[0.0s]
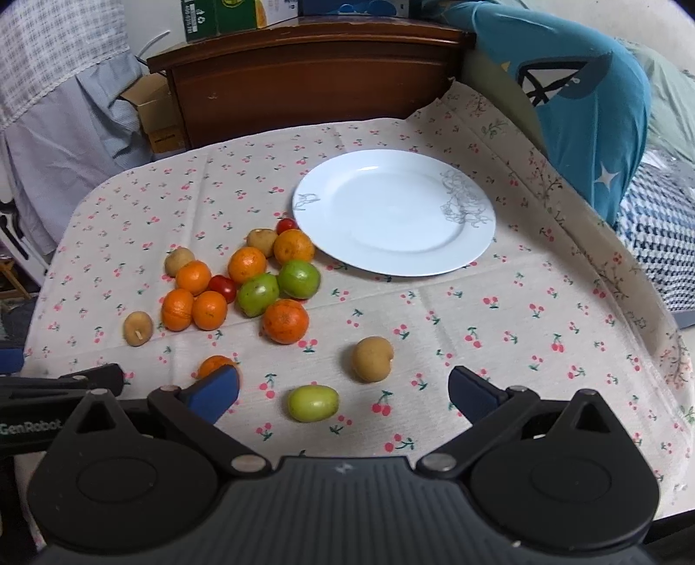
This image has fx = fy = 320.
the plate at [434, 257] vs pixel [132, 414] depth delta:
19.7cm
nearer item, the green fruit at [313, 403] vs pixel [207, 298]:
the green fruit at [313, 403]
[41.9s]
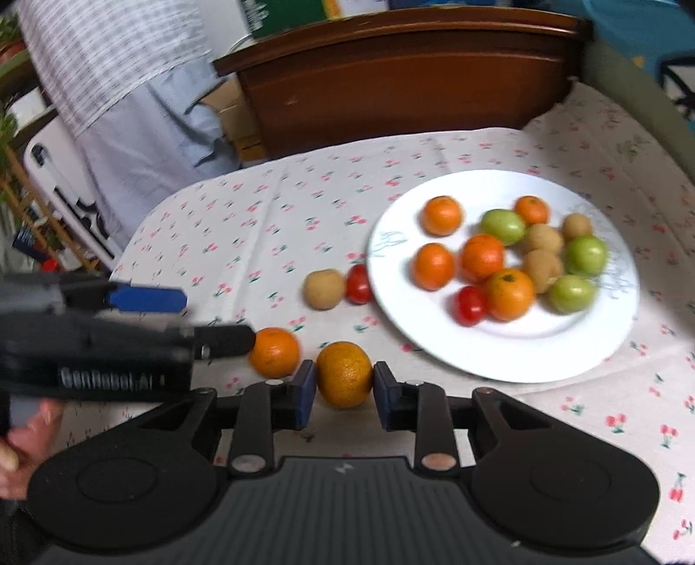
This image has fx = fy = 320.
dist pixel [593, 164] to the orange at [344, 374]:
31.1cm
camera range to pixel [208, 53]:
54.9cm
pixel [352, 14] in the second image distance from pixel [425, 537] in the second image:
49.4cm
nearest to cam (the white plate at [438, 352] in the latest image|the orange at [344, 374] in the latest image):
the orange
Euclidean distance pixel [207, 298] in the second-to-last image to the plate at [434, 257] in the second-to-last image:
18.7cm
